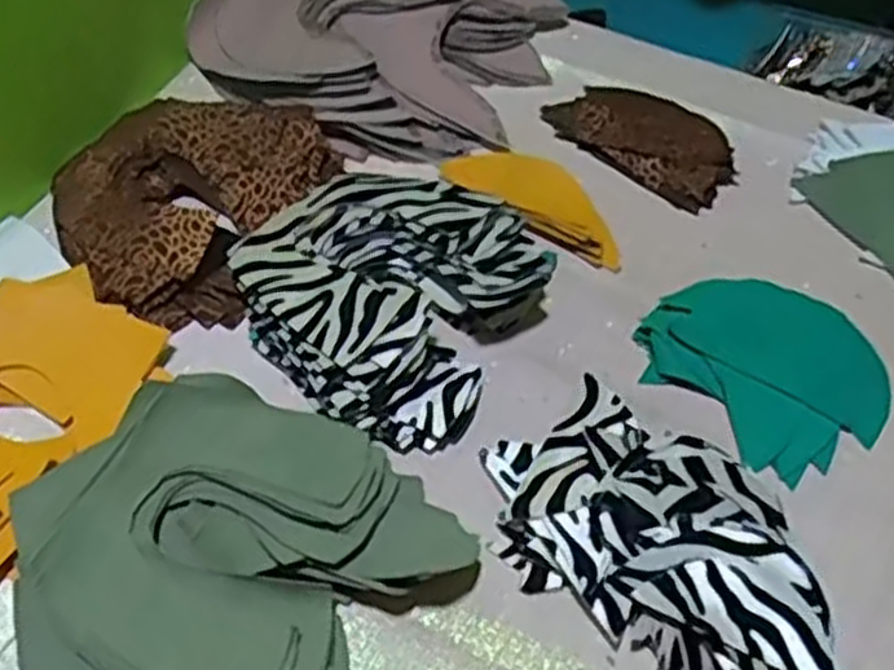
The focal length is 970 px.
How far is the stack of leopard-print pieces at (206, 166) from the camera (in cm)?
67.8
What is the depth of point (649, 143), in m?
0.71
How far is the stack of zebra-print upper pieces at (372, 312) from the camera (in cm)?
60.6
